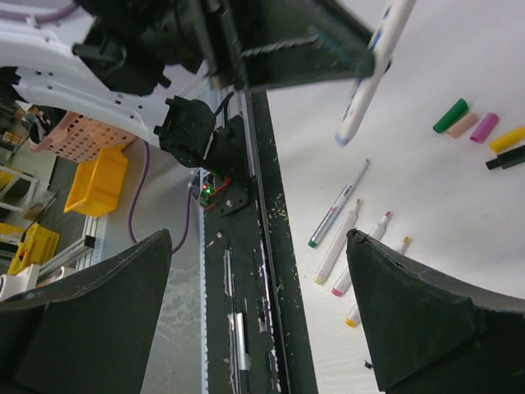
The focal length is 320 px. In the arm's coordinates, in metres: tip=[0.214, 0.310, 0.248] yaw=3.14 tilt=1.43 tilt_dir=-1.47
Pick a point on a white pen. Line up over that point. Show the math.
White pen: at (340, 241)
Going straight down, the gripper lands at: (402, 306)
Error right in the image ≈ -0.054 m
Error up in the image ≈ 0.080 m
Image right, in the arm's axes = (cos(yaw), sin(yaw)) = (cos(3.14), sin(3.14)) = (-1.000, 0.002)
Image up, in the arm's axes = (-sin(yaw), cos(yaw)) = (-0.002, -1.000)
Move = error right × image right + error up × image up = -0.054 × (-1.000, 0.002) + 0.080 × (-0.002, -1.000) = (0.054, -0.080) m
Goal = tip + move = (0.214, 0.310) + (0.054, -0.080) = (0.268, 0.230) m
Distance to move = √(0.054² + (-0.080)²) = 0.097 m
Lined up already (within 0.02 m)? 0.097 ≥ 0.02, so no
